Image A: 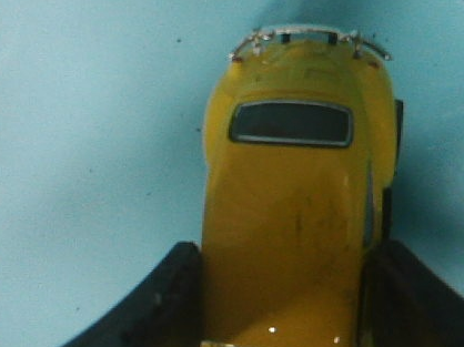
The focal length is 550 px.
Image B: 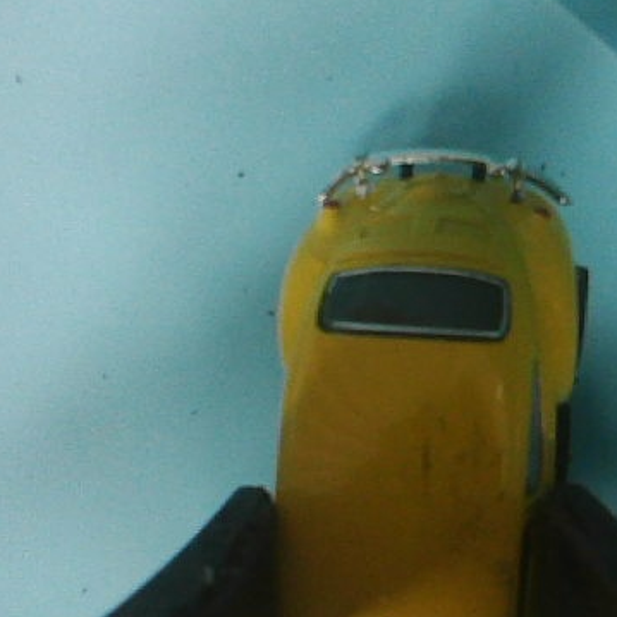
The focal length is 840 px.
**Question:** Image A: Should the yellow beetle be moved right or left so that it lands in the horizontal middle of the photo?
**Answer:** Left.

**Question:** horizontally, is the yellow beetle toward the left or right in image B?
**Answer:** Right.

